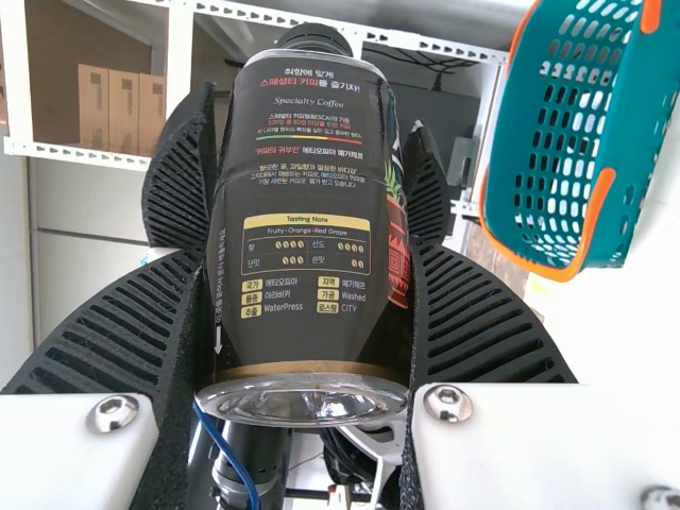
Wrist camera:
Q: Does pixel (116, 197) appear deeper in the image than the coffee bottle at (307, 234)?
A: Yes
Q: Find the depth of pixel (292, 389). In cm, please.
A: 8.9 cm
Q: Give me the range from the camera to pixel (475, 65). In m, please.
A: 1.112 m
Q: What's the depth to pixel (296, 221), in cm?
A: 9.7 cm
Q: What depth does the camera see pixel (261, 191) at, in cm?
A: 10.0 cm
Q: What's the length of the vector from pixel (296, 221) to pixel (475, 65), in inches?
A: 46.9 in
